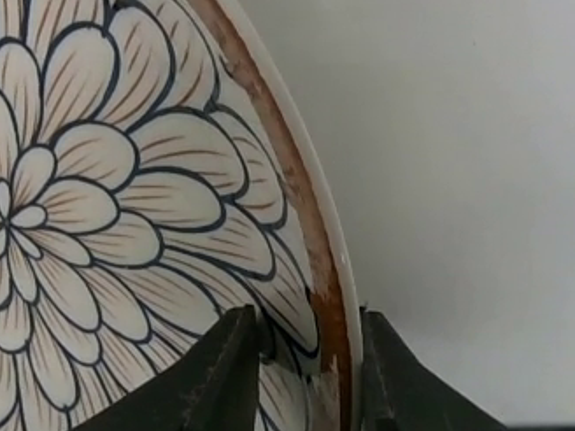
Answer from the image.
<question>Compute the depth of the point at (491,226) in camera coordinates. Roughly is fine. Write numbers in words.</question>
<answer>thirteen centimetres</answer>
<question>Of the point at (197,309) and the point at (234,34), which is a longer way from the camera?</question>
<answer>the point at (197,309)</answer>
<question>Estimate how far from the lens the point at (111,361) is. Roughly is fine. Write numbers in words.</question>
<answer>sixteen centimetres</answer>
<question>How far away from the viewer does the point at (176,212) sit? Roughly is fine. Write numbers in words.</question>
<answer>fourteen centimetres</answer>
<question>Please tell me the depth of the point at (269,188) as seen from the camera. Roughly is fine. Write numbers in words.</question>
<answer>thirteen centimetres</answer>
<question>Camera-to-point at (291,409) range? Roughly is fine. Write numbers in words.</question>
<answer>fifteen centimetres</answer>
